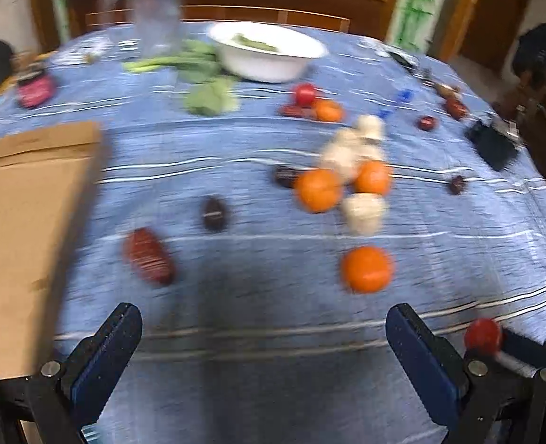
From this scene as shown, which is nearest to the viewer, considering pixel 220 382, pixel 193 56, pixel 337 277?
pixel 220 382

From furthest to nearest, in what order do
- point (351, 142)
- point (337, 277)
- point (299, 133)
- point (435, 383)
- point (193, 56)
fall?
point (193, 56), point (299, 133), point (351, 142), point (337, 277), point (435, 383)

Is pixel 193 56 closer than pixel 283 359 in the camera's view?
No

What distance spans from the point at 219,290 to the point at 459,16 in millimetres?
1080

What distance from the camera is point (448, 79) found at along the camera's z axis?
0.47m

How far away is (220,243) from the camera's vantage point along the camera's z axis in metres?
0.21

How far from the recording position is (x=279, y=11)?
0.73 metres

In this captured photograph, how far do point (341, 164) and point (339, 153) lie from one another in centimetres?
1.2

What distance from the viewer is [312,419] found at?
142 millimetres

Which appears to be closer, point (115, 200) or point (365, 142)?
point (115, 200)

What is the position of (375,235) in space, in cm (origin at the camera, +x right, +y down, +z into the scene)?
(8.3, 1.1, 22.6)

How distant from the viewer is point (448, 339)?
176mm

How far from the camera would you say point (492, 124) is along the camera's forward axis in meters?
0.29

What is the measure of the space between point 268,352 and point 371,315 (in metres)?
0.07

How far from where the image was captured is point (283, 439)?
133 mm

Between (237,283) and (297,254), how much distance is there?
0.160ft

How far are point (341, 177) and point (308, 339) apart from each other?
13.3 centimetres

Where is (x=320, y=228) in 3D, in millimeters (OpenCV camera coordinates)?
(37, 5, 224)

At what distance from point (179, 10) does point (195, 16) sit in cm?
57.8

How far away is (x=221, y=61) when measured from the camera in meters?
0.34

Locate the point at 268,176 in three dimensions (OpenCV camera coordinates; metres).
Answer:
(-0.003, -0.039, 0.247)

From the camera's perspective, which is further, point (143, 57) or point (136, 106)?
point (143, 57)

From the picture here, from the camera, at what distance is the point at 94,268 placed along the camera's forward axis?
0.18 meters
